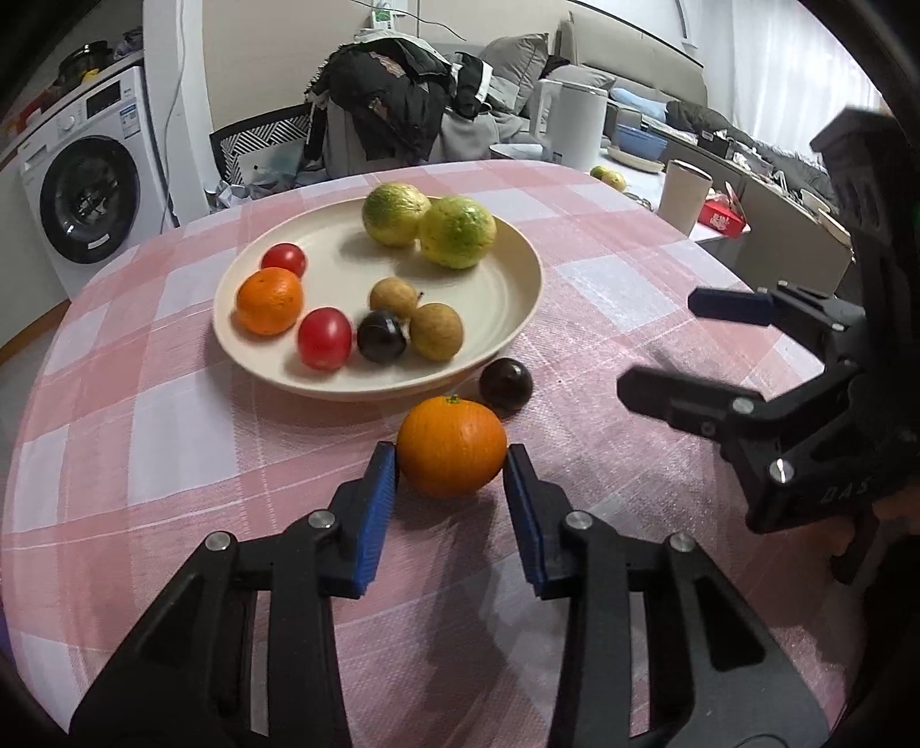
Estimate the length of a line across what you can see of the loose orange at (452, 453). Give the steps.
Physical size ≈ 3.8 cm
Endpoints: (446, 396), (458, 497)
Apparent size = √((458 − 446)² + (497 − 396)²) = 102 px
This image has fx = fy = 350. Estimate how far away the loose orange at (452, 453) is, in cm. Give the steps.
Distance = focal length × physical size ÷ apparent size = 350 × 3.8 ÷ 102 = 13.0 cm
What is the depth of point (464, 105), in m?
1.058
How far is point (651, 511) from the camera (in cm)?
14.2
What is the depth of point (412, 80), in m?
0.910
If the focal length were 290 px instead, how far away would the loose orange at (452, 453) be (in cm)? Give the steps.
Distance = focal length × physical size ÷ apparent size = 290 × 3.8 ÷ 102 = 10.8 cm
